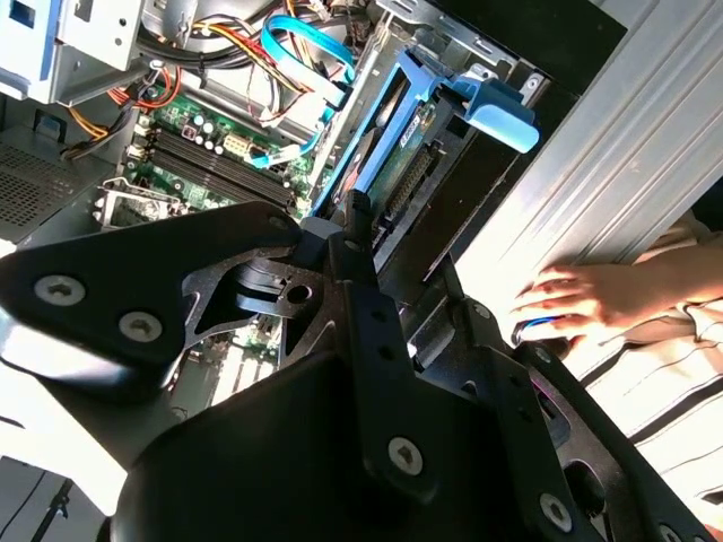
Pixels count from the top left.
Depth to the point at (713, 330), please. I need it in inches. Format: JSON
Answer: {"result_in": 19.9}
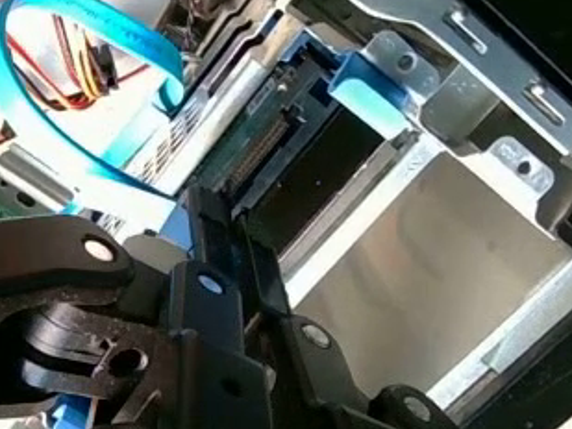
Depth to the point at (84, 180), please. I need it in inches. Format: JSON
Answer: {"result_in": 5.6}
